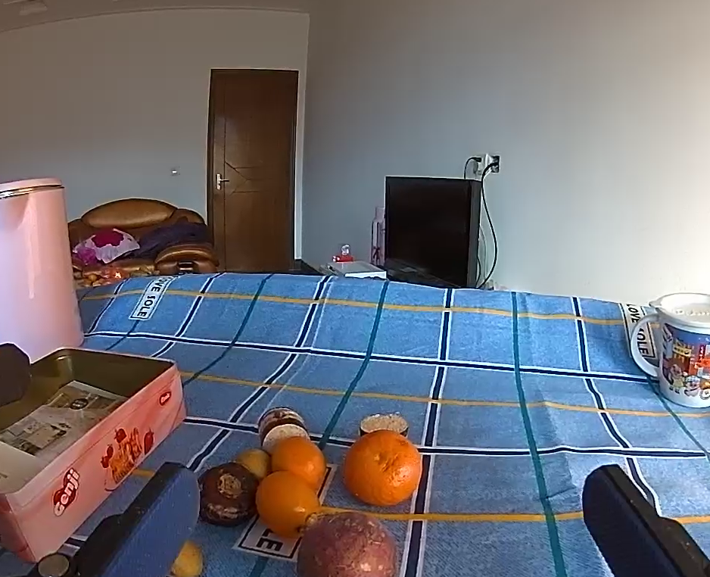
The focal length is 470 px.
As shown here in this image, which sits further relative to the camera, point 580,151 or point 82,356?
point 580,151

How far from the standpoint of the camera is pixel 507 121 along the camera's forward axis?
1709 mm

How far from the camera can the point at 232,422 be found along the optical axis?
1.167 feet

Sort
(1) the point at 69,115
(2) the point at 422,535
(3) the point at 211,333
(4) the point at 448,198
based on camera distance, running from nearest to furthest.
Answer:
1. (2) the point at 422,535
2. (3) the point at 211,333
3. (4) the point at 448,198
4. (1) the point at 69,115

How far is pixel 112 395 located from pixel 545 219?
152.8cm

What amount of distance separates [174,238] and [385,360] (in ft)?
11.330

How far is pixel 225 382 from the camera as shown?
16.75 inches

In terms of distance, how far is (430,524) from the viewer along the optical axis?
0.240 metres

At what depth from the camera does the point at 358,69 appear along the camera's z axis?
10.199 feet

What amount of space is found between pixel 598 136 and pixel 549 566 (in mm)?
1437

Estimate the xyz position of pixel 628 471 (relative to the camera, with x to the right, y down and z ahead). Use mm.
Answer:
(197, 129, 274)

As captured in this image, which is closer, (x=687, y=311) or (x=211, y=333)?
(x=687, y=311)

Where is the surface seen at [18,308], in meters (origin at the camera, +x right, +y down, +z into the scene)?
(-0.400, 0.013, 0.446)

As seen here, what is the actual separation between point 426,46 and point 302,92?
8.189ft

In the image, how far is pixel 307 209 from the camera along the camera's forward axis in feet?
14.741

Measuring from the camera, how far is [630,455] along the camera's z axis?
11.36 inches

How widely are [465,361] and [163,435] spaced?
303mm

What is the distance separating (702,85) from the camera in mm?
896

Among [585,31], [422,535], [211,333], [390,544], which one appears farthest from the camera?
[585,31]

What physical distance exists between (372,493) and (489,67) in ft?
6.338

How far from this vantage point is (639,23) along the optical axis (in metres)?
1.039

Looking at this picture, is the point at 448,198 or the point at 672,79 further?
the point at 448,198

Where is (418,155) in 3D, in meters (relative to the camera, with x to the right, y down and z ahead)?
(0.327, -0.711, 2.397)
